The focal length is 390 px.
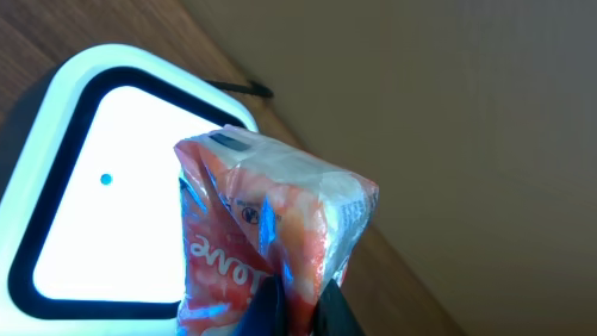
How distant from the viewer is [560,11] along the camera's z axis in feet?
0.627

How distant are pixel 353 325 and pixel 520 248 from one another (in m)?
0.362

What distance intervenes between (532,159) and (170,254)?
0.254 meters

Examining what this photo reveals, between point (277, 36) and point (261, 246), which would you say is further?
point (277, 36)

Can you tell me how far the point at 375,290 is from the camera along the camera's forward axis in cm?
41.0

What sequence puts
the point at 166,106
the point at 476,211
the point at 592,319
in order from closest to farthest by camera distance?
the point at 166,106 → the point at 476,211 → the point at 592,319

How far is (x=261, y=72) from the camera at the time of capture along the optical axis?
29.0 cm

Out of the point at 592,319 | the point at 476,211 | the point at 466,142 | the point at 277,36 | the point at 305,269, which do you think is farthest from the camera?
the point at 592,319

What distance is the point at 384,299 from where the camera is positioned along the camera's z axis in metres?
0.421

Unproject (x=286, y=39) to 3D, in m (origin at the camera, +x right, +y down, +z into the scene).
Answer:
(-0.008, -0.087, 0.259)

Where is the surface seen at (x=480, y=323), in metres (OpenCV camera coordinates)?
(0.250, 0.213, 0.532)

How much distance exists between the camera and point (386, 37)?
0.771ft

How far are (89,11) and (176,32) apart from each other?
5.6cm

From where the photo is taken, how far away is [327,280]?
0.277 ft

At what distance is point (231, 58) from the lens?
287mm

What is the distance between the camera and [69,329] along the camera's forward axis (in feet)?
0.409

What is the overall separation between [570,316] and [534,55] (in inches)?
14.29

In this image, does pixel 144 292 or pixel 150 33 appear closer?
pixel 144 292

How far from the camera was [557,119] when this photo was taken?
9.55 inches

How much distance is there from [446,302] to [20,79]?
1.705ft

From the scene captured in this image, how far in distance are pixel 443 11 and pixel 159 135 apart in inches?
6.58

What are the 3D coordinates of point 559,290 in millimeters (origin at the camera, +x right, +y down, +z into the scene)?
(271, 127, 401)
